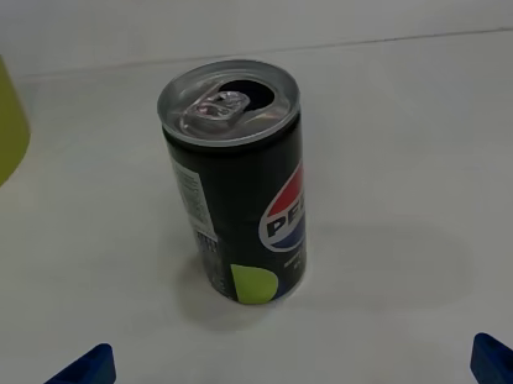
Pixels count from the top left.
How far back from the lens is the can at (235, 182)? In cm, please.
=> 17.4 centimetres
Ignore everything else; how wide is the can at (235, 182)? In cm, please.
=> 4.9 centimetres
